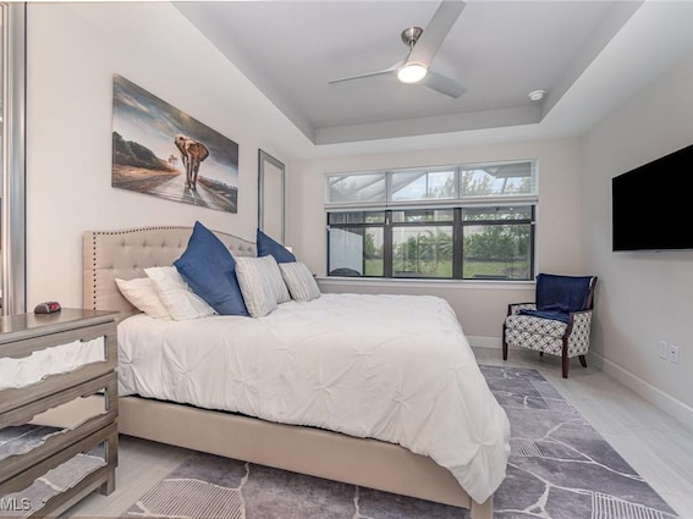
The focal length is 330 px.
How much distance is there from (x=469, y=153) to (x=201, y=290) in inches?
145

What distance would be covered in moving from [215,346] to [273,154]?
3.20 metres

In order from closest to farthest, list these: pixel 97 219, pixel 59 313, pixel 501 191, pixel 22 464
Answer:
pixel 22 464
pixel 59 313
pixel 97 219
pixel 501 191

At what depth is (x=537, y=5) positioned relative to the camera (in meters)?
2.21

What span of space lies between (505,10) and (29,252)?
10.6ft

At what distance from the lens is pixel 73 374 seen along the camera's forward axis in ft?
4.37

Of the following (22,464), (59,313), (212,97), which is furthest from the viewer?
(212,97)

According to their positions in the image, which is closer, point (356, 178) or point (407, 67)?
point (407, 67)

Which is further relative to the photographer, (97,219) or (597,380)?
(597,380)

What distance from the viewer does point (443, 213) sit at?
4476 mm

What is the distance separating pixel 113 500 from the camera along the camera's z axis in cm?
147

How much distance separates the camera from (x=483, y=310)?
424cm

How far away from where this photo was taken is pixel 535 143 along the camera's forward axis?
4.10 meters

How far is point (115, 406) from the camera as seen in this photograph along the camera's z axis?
1.53m

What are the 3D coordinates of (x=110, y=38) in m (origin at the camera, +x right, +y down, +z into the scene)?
(-1.53, -1.43, 2.10)

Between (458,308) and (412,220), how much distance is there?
4.32ft

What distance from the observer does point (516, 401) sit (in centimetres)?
263

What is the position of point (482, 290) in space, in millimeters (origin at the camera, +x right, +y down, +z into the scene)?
(1712, 386, 4247)

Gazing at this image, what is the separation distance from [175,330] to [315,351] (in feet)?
2.73

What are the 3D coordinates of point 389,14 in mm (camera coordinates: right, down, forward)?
(289, -1676, 2269)

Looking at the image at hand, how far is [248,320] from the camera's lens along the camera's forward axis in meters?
1.92

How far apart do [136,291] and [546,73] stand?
3.77 meters

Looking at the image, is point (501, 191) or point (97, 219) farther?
point (501, 191)
